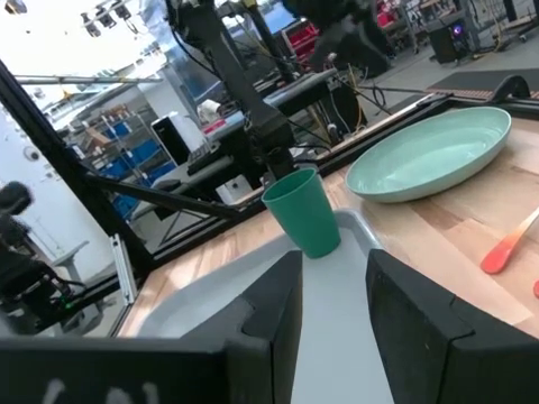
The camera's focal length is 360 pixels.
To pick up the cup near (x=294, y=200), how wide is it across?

6.9 cm

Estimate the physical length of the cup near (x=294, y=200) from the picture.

12.1 cm

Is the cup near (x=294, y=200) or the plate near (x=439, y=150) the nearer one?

the cup

